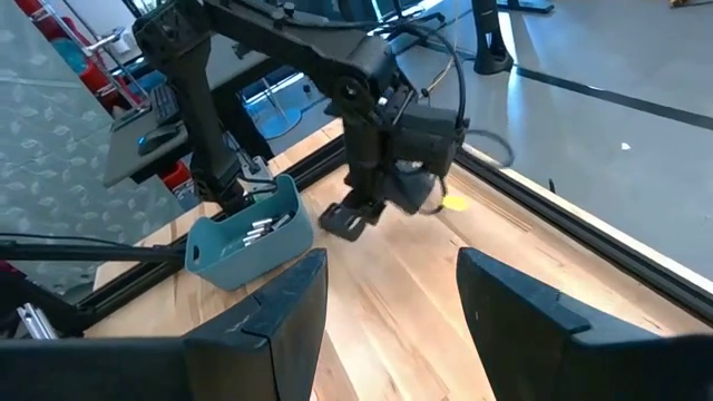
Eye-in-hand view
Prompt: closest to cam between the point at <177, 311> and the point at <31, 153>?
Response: the point at <177, 311>

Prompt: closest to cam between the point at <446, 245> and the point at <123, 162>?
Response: the point at <446, 245>

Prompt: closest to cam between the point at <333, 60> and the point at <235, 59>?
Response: the point at <333, 60>

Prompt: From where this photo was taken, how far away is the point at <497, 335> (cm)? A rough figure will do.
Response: about 8 cm

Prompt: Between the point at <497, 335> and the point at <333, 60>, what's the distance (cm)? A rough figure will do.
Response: about 31 cm

